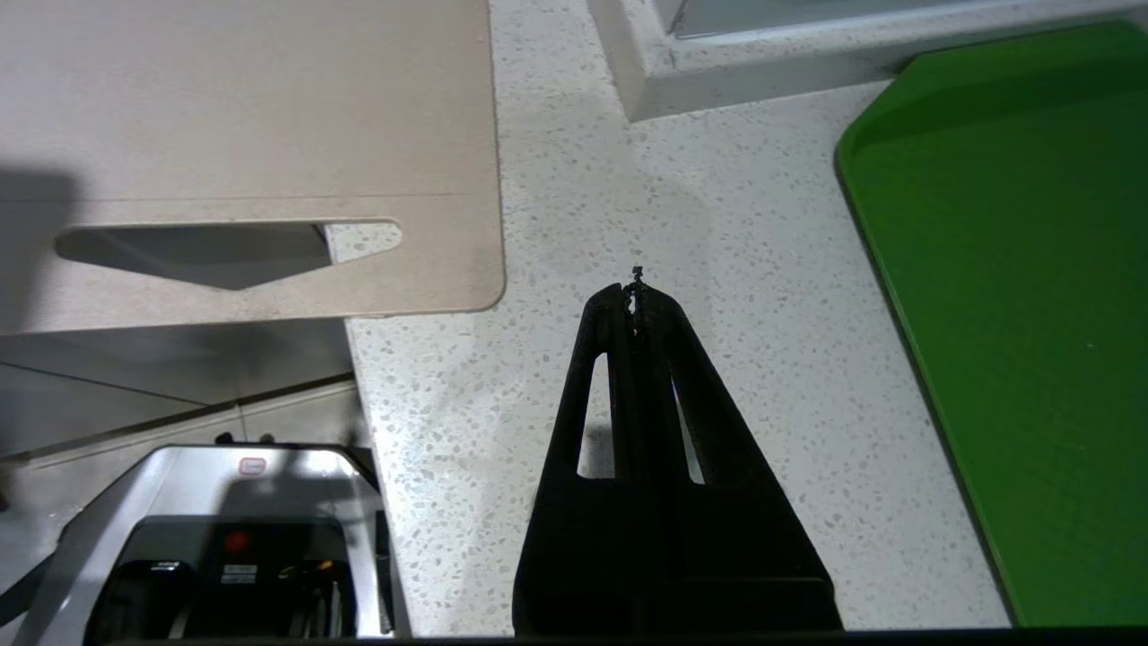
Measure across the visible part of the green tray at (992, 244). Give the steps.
Real size ≈ 29.1 cm
Opposite edges: (992, 44), (992, 560)
Size in the image = 560 - 44 = 516 px
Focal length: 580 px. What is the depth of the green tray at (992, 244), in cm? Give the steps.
Distance from the camera = focal length * real size / size in the image = 580 * 29.1 / 516 = 32.7 cm
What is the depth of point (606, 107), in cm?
32.5
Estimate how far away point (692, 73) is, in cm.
29.9
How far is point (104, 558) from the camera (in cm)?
76.6
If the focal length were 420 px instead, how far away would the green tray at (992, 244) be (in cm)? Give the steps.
Distance from the camera = focal length * real size / size in the image = 420 * 29.1 / 516 = 23.7 cm
